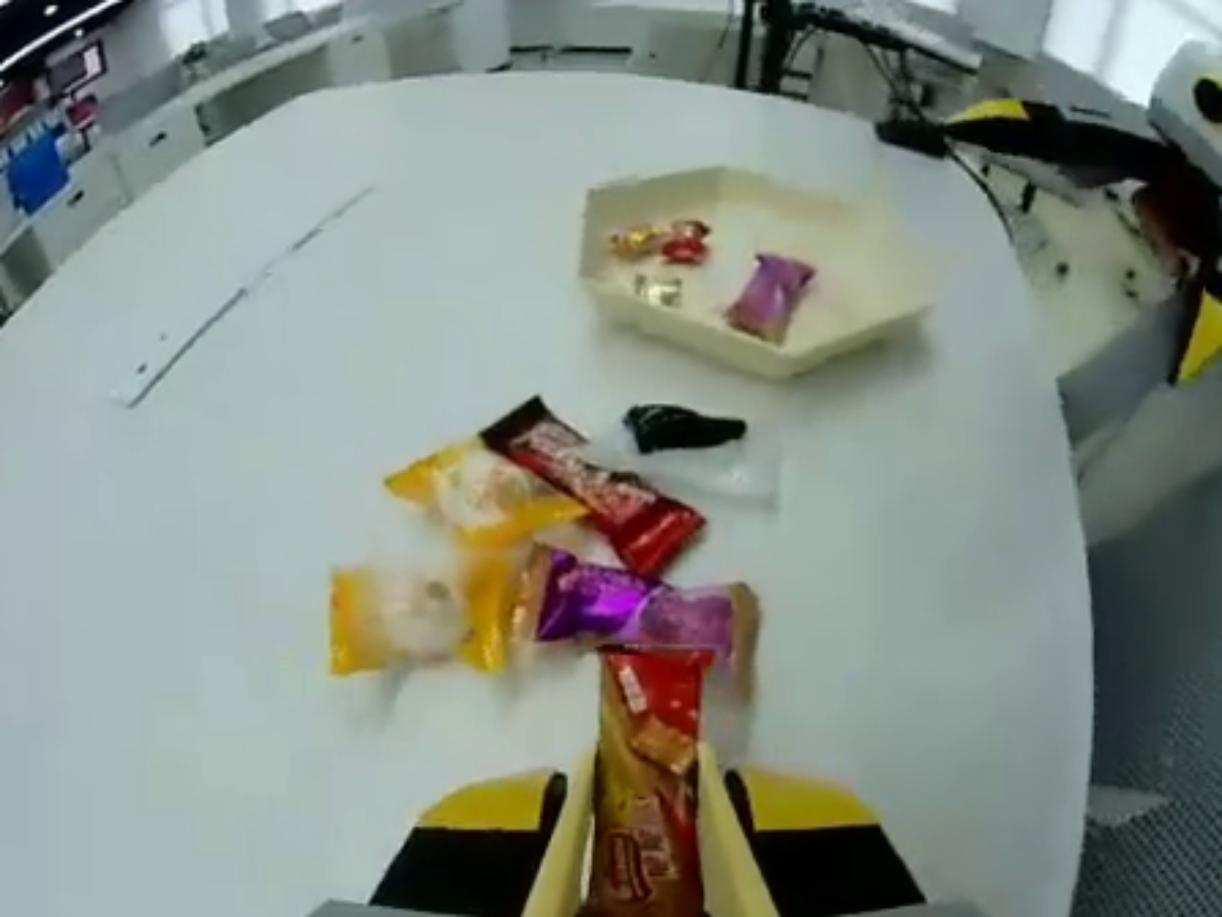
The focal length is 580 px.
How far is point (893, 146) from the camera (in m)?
0.528
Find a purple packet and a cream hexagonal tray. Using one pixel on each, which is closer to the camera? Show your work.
Purple packet: pixel (574, 601), depth ≈ 19.5 cm
Cream hexagonal tray: pixel (871, 287), depth ≈ 32.0 cm
Comparison: 19.5 < 32.0
Closer: purple packet
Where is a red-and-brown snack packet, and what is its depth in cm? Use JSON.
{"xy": [639, 915], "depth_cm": 10.3}
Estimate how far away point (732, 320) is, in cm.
28.2
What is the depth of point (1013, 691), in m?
0.193
